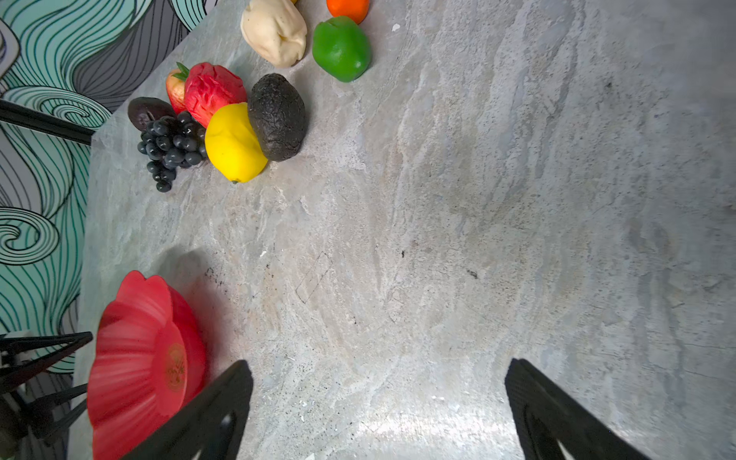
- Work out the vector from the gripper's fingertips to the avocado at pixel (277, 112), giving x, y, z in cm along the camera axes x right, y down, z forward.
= -10.0, -15.7, 16.4
